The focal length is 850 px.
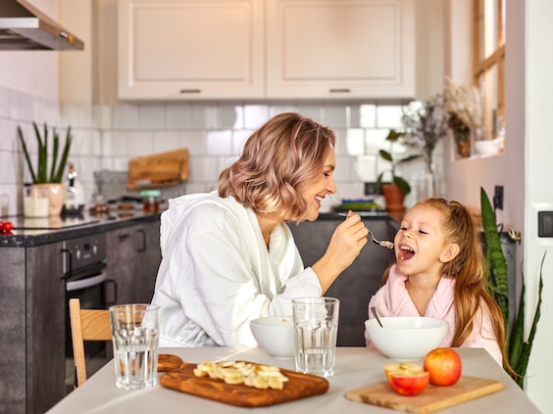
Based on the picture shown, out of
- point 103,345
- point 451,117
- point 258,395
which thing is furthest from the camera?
point 451,117

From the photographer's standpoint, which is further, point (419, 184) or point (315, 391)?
point (419, 184)

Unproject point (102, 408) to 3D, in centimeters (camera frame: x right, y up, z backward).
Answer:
(-26, -30, -128)

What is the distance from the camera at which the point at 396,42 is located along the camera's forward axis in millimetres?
5257

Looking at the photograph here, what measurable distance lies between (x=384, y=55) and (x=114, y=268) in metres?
2.18

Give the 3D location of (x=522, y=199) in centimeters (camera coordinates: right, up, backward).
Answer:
(86, 3, -300)

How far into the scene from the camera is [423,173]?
568 cm

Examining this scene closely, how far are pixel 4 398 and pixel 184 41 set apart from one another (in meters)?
2.87

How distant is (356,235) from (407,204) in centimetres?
362

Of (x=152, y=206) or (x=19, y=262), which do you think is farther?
(x=152, y=206)

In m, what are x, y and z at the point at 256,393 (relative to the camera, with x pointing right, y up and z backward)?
(-0.03, -0.28, -1.29)

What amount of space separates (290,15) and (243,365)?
412 cm

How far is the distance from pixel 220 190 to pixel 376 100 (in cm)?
354

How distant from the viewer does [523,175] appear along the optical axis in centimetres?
298

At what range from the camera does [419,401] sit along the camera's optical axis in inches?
50.1

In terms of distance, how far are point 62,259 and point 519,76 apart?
188 cm

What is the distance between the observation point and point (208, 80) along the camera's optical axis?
5.34 meters

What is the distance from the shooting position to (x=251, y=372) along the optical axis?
1.38m

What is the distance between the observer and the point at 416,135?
215 inches

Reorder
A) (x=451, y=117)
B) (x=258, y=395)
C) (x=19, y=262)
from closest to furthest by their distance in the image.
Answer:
(x=258, y=395), (x=19, y=262), (x=451, y=117)

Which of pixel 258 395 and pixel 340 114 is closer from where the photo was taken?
pixel 258 395

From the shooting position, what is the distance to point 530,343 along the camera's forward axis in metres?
2.88

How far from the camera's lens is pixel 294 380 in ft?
4.44
